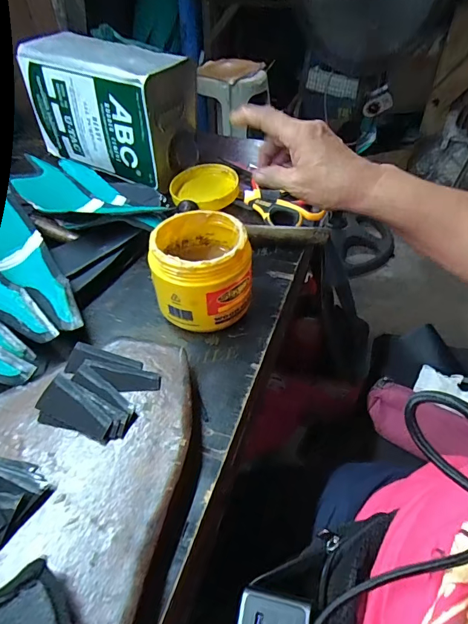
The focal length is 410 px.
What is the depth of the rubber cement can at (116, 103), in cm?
58.3
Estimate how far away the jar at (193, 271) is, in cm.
39.5
